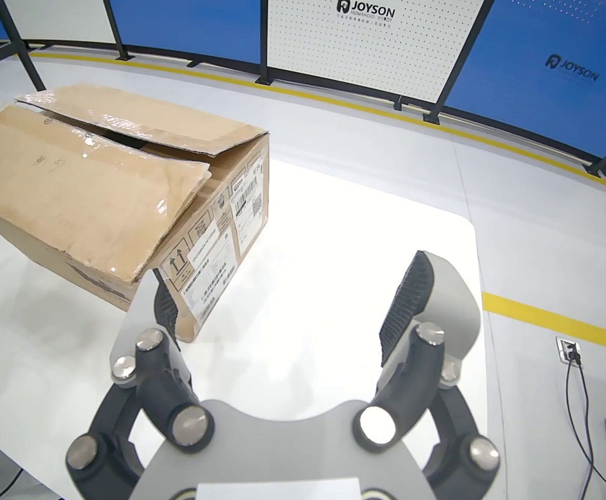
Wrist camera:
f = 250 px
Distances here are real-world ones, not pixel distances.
Calculate the distance from the spot at pixel (324, 400) to the spot at pixel (534, 472). Reply in plain English.
=> The actual distance between the spot at pixel (324, 400) and the spot at pixel (534, 472) is close to 1.01 metres.
What is the distance between the camera and the spot at pixel (72, 205)? Reply in plain English.
=> The distance between the lens and the spot at pixel (72, 205) is 0.21 metres.
Ranking the spot at pixel (402, 155) and the spot at pixel (534, 472) by distance from the camera, which comes out farther? Reply in plain English.
=> Of the pair the spot at pixel (402, 155) and the spot at pixel (534, 472), the one farther out is the spot at pixel (402, 155).
camera to the spot at pixel (93, 26) distance pls
Reply in plain English.
=> In this image, the depth of the spot at pixel (93, 26) is roughly 2.06 metres.
In this image, which is closer: the spot at pixel (544, 173) or the spot at pixel (324, 400)? Reply in plain English.
=> Looking at the spot at pixel (544, 173) and the spot at pixel (324, 400), what sits nearer the lens is the spot at pixel (324, 400).
Depth to the spot at pixel (354, 159), please. Reply in plain English.
=> From the viewpoint of this photo, the spot at pixel (354, 159) is 1.63 metres away.
